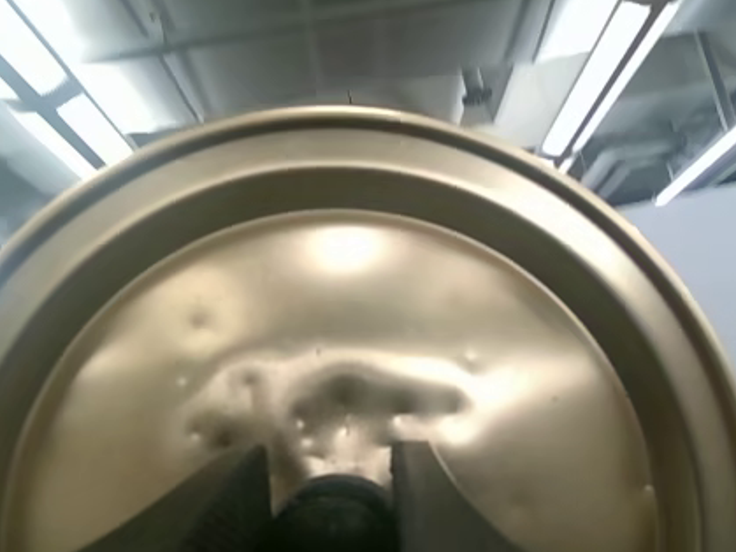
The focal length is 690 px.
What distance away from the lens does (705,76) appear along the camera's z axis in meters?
3.745

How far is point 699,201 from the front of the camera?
503mm

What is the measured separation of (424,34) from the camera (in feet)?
7.968

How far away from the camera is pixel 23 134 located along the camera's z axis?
2.717 metres

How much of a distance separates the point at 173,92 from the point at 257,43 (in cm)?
42.5

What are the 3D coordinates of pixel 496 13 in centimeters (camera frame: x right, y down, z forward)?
(43.6, -88.6, 234.9)

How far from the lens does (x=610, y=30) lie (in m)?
2.284

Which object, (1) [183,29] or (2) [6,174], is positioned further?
(2) [6,174]

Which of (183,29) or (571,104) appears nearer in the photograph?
(183,29)

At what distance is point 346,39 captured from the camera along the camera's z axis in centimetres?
240.1

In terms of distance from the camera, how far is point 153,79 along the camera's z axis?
2.508 m

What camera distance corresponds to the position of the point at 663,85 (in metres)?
3.753

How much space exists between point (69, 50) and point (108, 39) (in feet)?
0.436

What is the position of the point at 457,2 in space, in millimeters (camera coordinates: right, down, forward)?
(294, -886, 2269)

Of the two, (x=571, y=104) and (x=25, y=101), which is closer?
(x=25, y=101)

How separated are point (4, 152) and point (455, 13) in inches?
72.02

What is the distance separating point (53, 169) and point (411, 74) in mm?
1707
